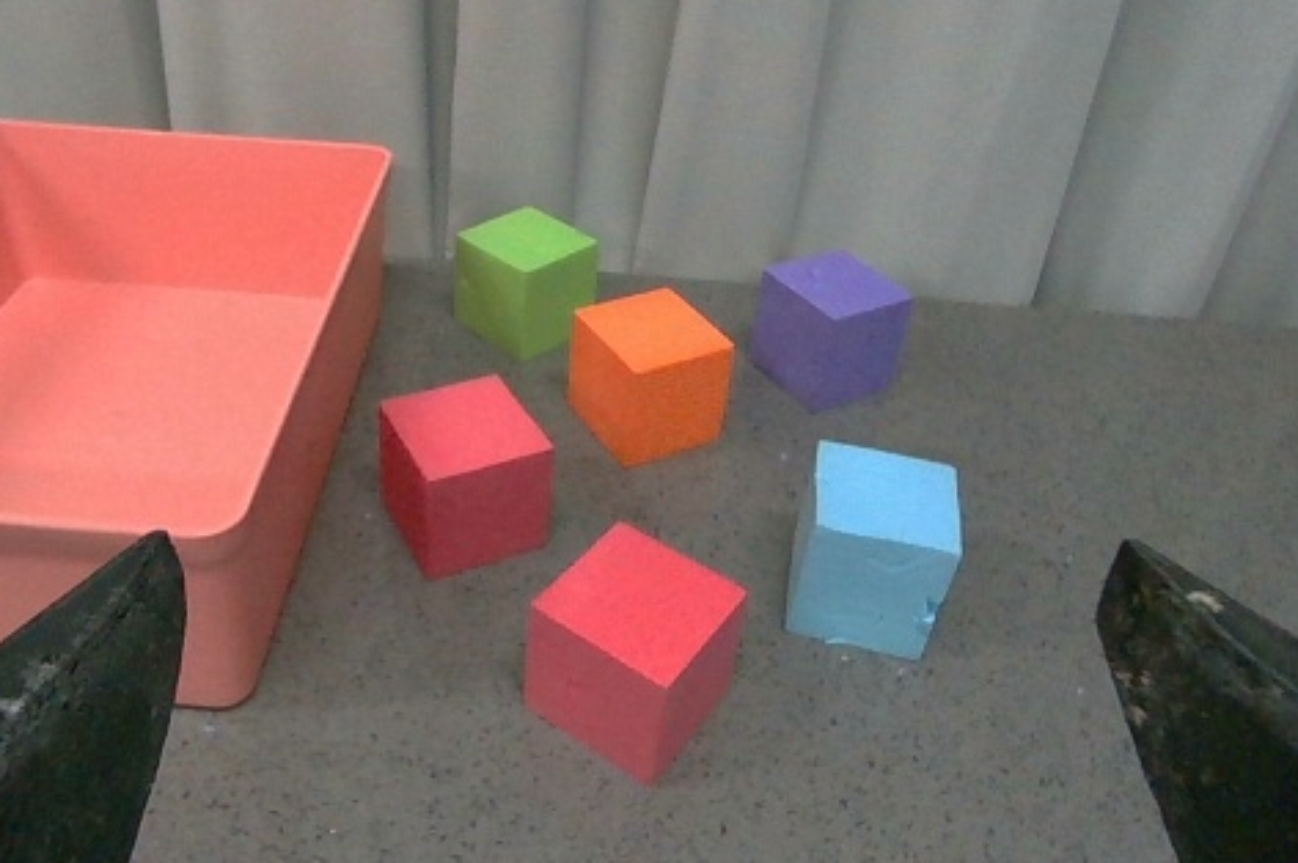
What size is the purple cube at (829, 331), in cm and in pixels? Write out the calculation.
Real size ≈ 8.0 cm
Edges: (757, 317), (900, 345)
Size in pixels = √((900 - 757)² + (345 - 317)²) = 146 px
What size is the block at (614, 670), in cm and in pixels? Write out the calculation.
Real size ≈ 7.9 cm
Edges: (573, 734), (687, 559)
Size in pixels = √((687 - 573)² + (734 - 559)²) = 209 px
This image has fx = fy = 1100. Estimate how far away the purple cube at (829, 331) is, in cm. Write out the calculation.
Distance = focal length × real size / size in pixels = 1100 × 8.0 / 146 = 60.3 cm
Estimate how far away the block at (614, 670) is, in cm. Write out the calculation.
Distance = focal length × real size / size in pixels = 1100 × 7.9 / 209 = 41.6 cm
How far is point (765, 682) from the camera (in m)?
0.45
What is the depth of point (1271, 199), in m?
0.69
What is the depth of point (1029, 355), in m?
0.68
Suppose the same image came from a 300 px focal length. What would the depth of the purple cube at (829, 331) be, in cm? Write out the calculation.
Distance = focal length × real size / size in pixels = 300 × 8.0 / 146 = 16.4 cm
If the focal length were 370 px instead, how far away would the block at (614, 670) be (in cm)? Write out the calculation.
Distance = focal length × real size / size in pixels = 370 × 7.9 / 209 = 14.0 cm
